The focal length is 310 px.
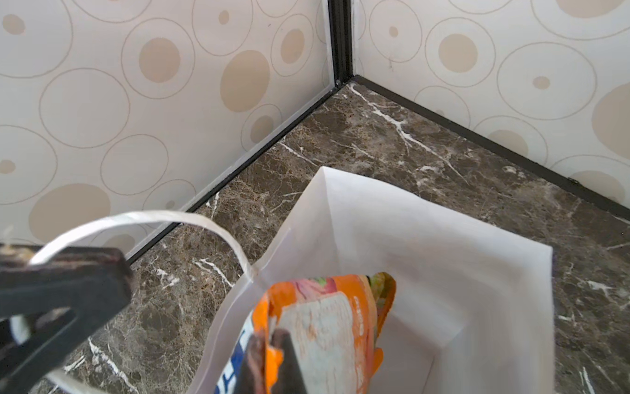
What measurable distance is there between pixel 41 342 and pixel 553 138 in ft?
1.89

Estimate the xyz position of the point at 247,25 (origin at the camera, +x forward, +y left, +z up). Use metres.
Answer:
(0.463, 0.108, 0.253)

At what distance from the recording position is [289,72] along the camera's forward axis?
585mm

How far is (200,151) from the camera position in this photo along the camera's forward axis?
529 millimetres

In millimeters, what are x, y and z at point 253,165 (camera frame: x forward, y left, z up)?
(550, 113, 55)

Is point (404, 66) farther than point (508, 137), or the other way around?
point (404, 66)

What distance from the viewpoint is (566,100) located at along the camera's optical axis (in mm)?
435

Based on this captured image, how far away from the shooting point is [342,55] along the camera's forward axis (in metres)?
0.62

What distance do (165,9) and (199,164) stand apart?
24.9 centimetres

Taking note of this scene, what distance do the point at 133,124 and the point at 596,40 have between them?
56.9 centimetres

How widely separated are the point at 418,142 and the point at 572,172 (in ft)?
0.65

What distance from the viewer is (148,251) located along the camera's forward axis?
1.586 ft

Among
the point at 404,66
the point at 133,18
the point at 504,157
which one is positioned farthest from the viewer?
the point at 404,66

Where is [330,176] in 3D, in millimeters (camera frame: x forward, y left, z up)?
(192, -8, 12)

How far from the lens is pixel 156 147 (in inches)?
18.18

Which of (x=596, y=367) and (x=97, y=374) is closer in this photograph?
(x=596, y=367)

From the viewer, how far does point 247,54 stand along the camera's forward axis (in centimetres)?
49.3

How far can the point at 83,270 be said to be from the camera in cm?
8.7

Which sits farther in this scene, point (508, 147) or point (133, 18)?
point (508, 147)

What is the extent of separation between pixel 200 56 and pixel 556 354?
545 millimetres

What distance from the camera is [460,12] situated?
0.45 metres

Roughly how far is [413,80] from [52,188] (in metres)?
0.60

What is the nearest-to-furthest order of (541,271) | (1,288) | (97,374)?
(1,288) → (541,271) → (97,374)
